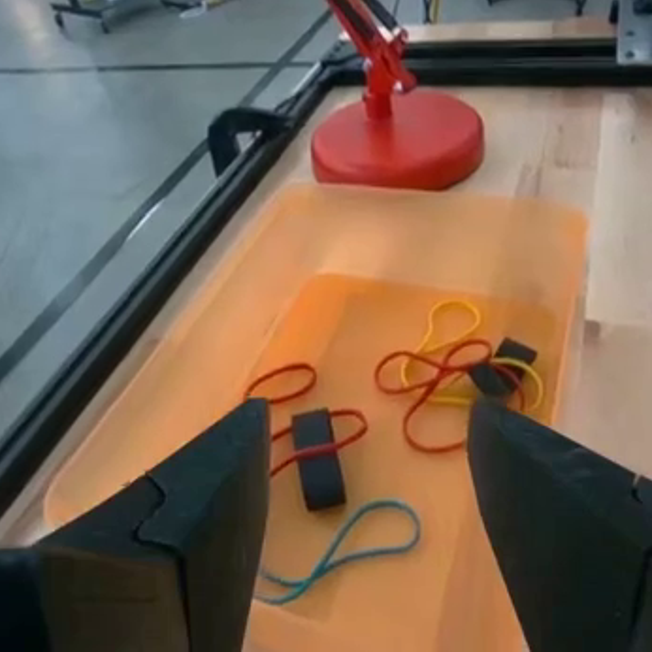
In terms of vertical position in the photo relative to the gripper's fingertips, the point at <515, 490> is further down.
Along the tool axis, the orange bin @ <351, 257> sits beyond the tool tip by 31.0 centimeters.
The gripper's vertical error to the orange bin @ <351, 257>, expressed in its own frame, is 4.8 centimeters down.
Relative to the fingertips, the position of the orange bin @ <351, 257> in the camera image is higher.
